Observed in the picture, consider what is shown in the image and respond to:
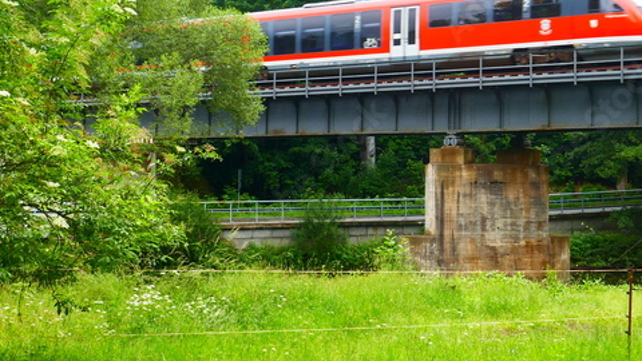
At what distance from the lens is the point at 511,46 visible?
96.3 ft

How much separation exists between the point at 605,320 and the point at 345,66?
20.1 m

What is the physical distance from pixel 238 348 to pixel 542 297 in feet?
23.3

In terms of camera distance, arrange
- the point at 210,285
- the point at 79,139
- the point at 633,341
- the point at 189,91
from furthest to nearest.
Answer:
the point at 189,91 > the point at 210,285 > the point at 633,341 > the point at 79,139

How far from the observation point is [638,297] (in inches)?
720

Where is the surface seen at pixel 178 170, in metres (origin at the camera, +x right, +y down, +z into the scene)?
(-6.24, -0.50, 40.21)

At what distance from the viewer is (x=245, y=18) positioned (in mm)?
30256

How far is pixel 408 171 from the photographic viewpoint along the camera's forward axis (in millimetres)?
46031

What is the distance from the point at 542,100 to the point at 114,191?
20.2m

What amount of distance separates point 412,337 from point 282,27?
23204 mm

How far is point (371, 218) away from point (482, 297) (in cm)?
1973

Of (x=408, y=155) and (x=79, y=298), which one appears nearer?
(x=79, y=298)

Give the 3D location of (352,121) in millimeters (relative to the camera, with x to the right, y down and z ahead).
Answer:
(1154, -2156, 31759)

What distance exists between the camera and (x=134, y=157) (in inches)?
455

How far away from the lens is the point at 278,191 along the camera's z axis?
154ft

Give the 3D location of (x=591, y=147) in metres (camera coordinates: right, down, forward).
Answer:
(13.86, -1.63, 43.74)

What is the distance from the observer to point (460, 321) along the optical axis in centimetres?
1439

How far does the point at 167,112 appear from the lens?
88.5 feet

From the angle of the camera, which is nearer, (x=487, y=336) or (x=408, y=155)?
(x=487, y=336)

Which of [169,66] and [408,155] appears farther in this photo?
[408,155]

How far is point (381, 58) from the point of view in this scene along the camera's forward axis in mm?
31994

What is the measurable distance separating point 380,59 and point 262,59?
14.6 ft

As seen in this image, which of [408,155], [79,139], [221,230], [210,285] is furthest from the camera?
[408,155]
